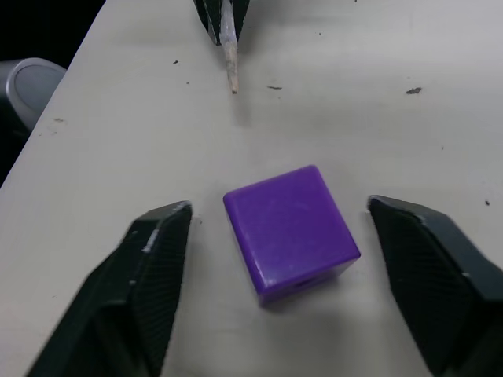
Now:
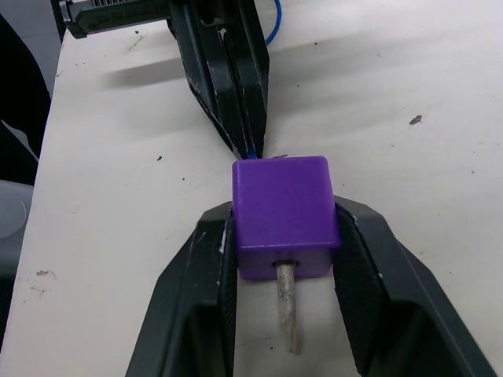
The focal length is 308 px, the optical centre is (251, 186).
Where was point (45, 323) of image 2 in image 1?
[48, 153]
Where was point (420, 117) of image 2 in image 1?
[419, 89]
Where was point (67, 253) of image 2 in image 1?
[80, 111]
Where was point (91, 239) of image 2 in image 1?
[100, 107]
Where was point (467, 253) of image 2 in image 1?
hidden
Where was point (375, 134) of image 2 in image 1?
[369, 93]
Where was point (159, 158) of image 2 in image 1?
[176, 62]
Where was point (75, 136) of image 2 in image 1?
[118, 28]
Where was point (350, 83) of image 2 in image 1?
[371, 44]
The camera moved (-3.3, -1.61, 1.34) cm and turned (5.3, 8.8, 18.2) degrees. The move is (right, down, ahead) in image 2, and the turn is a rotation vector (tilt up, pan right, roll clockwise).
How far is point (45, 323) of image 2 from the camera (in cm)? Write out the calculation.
Match in image 1: (48, 153)
Lens distortion: small
Without the rotation = (48, 153) rotated by (-5.3, -8.8, -18.2) degrees = (-24, 260)
Parallax in x = -24 - 45 = -69 px
Pixels from centre = -24 - 251 = -275 px
Depth = (focal length * move right - pixels from centre * move ahead) / parallax = (308 * (-3.3) - (-275) * 1.34) / (-69) = (-1016.4 - (-368.5)) / (-69) = -647.9 / (-69) = 9.4 cm
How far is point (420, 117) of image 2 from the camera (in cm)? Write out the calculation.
Match in image 1: (419, 89)
Lens distortion: small
Without the rotation = (419, 89) rotated by (-5.3, -8.8, -18.2) degrees = (329, 88)
Parallax in x = 329 - 420 = -91 px
Pixels from centre = 329 - 251 = 78 px
Depth = (focal length * move right - pixels from centre * move ahead) / parallax = (308 * (-3.3) - 78 * 1.34) / (-91) = (-1016.4 - 104.52) / (-91) = -1120.92 / (-91) = 12.3 cm
